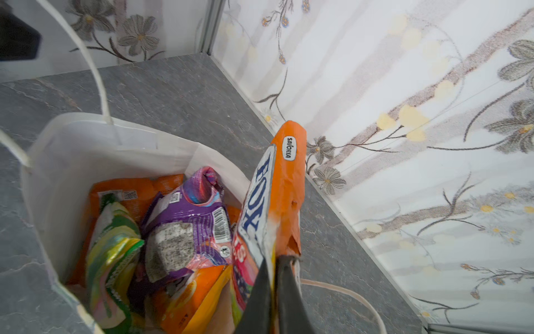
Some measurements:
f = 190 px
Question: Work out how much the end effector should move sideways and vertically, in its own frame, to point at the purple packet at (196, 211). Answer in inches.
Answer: left 3.6 inches / down 2.4 inches

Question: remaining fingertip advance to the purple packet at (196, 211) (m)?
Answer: 0.111 meters

